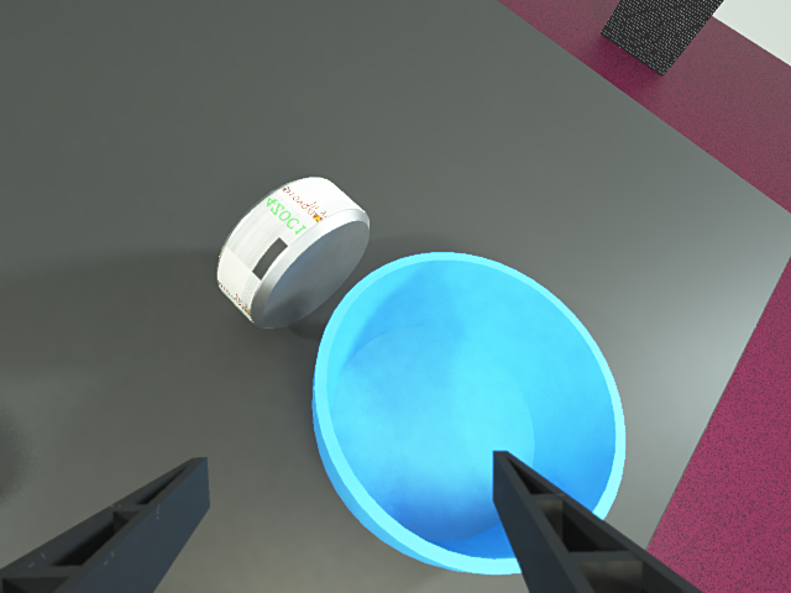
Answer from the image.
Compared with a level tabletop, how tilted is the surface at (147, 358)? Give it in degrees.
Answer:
0
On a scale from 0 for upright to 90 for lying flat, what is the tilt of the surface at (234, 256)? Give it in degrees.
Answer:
33
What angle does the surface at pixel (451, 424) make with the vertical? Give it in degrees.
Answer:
90
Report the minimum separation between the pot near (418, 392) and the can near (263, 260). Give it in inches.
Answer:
1
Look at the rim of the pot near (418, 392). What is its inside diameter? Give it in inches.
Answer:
6
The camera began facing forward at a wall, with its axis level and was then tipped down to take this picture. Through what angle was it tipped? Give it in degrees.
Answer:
56
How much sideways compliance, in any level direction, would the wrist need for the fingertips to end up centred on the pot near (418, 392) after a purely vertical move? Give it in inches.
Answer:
3
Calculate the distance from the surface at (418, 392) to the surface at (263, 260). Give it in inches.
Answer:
5
